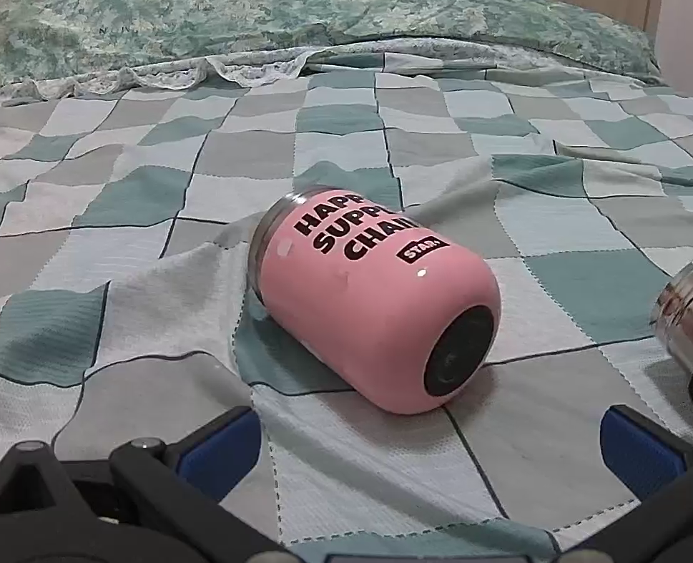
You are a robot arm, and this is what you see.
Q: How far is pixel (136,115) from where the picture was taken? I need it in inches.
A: 27.0in
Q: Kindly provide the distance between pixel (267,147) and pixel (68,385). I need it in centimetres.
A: 36.5cm
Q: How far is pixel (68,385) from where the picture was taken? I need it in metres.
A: 0.245m
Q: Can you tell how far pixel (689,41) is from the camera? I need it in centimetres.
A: 178.6cm
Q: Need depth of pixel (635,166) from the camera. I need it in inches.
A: 19.6in
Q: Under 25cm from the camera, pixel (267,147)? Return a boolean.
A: false
